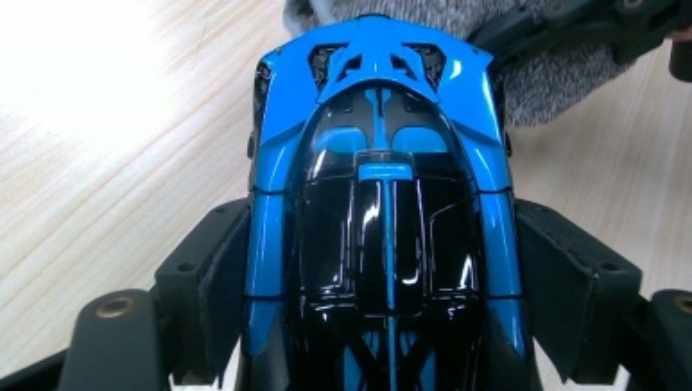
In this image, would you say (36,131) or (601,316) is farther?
(36,131)

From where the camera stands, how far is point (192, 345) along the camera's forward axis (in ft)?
0.22

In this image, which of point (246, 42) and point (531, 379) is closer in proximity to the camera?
point (531, 379)

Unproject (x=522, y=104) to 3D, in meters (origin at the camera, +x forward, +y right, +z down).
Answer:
(0.168, 0.076, -0.039)

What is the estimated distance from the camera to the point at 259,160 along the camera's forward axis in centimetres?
8.7

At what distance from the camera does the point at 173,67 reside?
0.811 feet

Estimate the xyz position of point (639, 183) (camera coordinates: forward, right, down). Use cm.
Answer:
(23.7, 17.8, -0.7)

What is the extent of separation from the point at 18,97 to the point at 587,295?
0.957ft

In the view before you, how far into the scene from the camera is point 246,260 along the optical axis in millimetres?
82

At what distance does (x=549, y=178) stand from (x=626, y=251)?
56 millimetres

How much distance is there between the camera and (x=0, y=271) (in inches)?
6.91

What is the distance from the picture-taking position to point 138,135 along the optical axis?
0.22 metres

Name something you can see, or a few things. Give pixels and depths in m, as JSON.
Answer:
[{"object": "blue toy car", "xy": [382, 217], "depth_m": 0.077}]

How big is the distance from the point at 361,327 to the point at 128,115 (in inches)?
8.41

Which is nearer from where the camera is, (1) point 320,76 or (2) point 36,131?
(1) point 320,76

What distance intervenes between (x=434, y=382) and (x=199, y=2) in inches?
11.72

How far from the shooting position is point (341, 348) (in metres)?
0.07

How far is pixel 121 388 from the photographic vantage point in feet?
0.16
